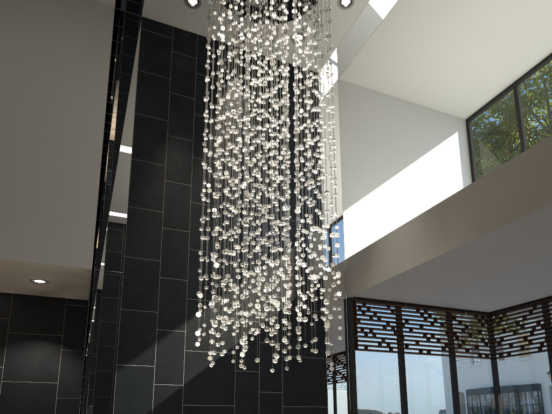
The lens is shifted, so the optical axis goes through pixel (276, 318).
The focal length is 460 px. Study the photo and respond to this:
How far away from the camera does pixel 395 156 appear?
258 inches

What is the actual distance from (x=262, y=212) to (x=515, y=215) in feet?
6.78

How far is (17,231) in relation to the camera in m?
4.43

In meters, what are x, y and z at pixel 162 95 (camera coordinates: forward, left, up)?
(5.32, 1.30, 2.55)

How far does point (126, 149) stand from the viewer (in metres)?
5.02

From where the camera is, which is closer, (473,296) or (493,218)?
(493,218)

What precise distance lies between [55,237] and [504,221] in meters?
4.05

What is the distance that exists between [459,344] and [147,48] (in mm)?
5284

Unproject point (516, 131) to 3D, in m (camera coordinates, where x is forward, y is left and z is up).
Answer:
(6.41, -3.32, 2.58)

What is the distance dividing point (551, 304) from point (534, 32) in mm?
3329

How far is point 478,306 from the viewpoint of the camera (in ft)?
20.2

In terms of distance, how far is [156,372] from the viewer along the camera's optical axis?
467cm

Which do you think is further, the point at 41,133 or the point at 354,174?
the point at 354,174

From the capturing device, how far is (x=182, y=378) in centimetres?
476

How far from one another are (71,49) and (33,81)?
1.94 ft

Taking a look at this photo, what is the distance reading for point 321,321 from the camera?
18.2 feet

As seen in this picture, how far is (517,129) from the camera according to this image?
6399mm

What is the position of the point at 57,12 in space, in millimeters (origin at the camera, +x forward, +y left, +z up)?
(5029, 2365, 3311)

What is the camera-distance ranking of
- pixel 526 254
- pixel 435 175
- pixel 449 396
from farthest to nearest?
pixel 435 175 > pixel 449 396 > pixel 526 254

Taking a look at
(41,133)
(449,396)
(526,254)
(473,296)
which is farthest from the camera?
(449,396)

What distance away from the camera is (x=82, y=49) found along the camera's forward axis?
5056 mm

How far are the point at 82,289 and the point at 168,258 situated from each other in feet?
3.89

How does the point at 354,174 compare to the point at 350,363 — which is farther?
the point at 354,174
